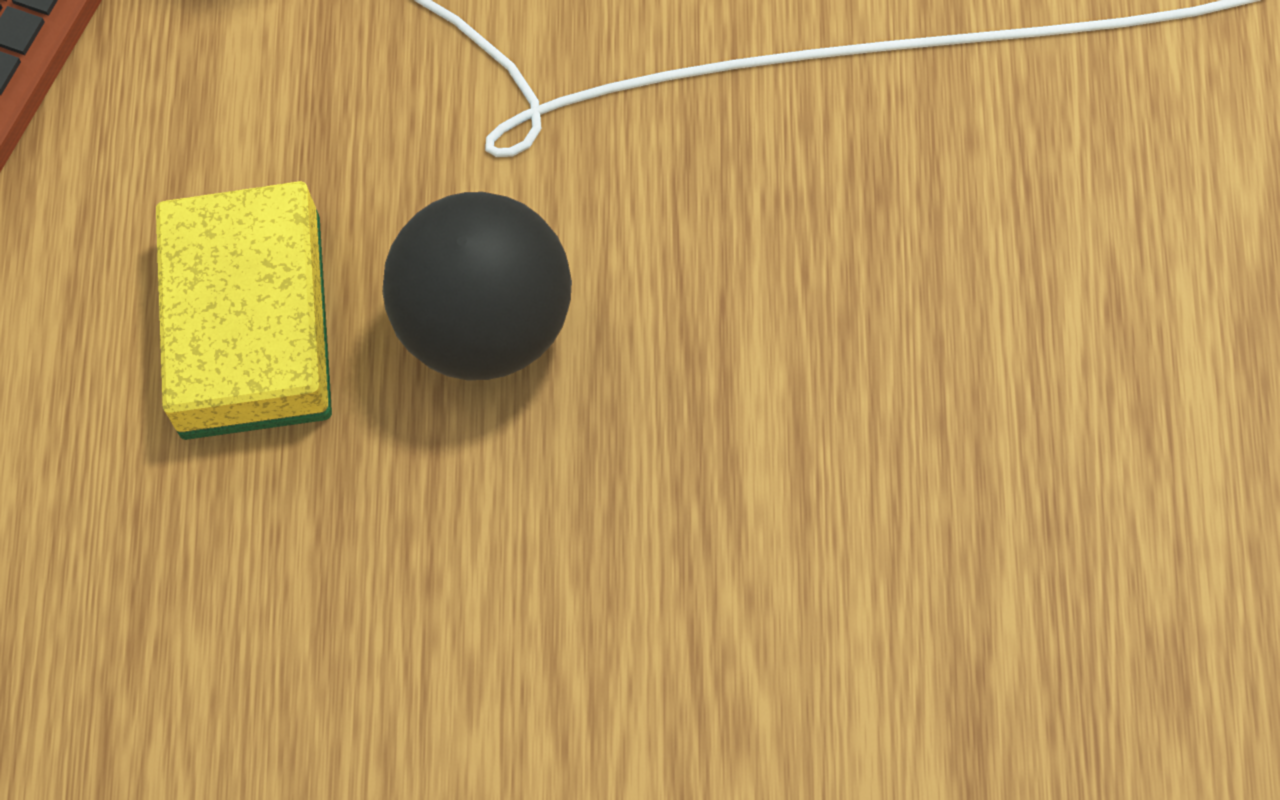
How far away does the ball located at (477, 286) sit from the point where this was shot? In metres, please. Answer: 1.020
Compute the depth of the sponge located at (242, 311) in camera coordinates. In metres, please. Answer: 1.068
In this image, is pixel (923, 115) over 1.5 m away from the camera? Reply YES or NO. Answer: NO
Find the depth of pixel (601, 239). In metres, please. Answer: 1.095
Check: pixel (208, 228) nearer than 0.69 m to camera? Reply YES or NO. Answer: NO
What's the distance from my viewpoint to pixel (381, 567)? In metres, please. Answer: 1.048
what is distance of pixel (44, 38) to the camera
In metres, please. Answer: 1.143
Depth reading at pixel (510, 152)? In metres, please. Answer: 1.111
